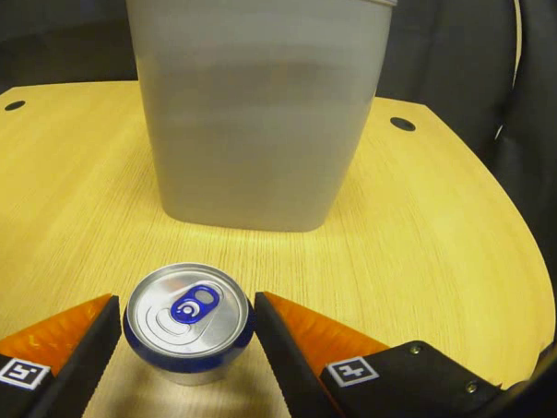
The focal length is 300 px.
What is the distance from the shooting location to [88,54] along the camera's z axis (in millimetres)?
471

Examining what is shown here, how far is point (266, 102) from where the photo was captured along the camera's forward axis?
0.194m

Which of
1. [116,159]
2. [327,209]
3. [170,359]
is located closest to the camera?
[170,359]

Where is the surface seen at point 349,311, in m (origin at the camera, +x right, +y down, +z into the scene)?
(0.069, 0.104, 0.247)

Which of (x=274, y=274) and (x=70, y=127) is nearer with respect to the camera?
(x=274, y=274)

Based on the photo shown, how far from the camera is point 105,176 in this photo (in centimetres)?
30.3

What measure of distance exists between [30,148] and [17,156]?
28mm

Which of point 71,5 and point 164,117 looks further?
point 71,5

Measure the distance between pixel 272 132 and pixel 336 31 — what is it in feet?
0.318

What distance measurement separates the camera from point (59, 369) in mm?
67

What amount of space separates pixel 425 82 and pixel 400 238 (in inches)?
21.66

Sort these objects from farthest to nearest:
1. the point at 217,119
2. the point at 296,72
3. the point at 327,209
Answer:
the point at 327,209, the point at 217,119, the point at 296,72

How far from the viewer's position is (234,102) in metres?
0.191

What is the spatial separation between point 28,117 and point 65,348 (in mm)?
541

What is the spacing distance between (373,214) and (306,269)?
122mm

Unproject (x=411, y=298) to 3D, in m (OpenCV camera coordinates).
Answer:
(0.141, 0.102, 0.264)

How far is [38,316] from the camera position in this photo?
0.563 feet

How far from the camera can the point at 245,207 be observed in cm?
27.2

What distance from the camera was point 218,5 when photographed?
0.135m

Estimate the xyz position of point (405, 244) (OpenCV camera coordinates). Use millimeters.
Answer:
(148, 49, 313)

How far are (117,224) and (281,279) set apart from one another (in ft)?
0.566

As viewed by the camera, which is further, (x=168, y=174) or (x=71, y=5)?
(x=71, y=5)

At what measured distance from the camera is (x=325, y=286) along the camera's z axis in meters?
0.263
